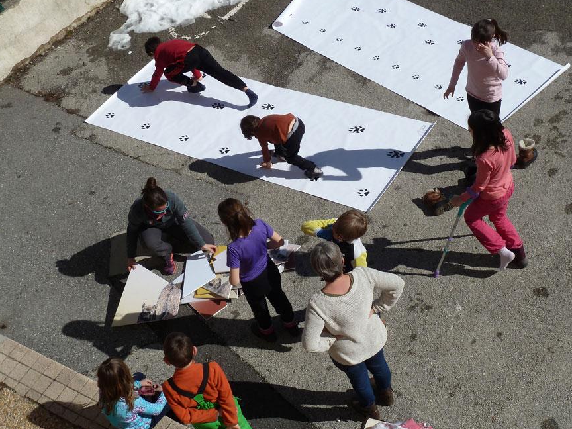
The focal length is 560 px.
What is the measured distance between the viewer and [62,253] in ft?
18.0

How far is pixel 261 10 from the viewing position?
8.26 m

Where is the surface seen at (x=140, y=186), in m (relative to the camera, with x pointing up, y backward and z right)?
(0.30, -6.05, -1.56)

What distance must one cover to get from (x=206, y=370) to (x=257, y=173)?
10.3 ft

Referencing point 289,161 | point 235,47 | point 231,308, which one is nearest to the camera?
point 231,308

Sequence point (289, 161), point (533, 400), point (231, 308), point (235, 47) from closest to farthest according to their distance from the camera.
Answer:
point (533, 400) → point (231, 308) → point (289, 161) → point (235, 47)

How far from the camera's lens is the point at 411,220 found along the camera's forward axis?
211 inches

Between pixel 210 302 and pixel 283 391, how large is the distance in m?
1.04

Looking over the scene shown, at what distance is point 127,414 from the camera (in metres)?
3.58

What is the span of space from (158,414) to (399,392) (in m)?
1.78

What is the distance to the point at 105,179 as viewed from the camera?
6.14 metres

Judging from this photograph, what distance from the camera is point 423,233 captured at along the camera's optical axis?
5.25 meters

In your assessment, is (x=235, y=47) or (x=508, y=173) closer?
(x=508, y=173)

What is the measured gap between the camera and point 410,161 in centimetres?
592

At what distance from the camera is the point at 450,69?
6.91m

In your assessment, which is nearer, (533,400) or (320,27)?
(533,400)

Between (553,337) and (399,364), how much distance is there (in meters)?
1.26

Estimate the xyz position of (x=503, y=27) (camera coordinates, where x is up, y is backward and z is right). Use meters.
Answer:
(2.49, -7.40, 2.90)

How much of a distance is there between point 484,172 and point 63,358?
12.2 ft

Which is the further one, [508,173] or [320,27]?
[320,27]

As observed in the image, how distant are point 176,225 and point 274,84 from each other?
2.85 meters

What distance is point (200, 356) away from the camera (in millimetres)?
4592

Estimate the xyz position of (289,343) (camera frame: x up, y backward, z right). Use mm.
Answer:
(-1071, -4591, 31)
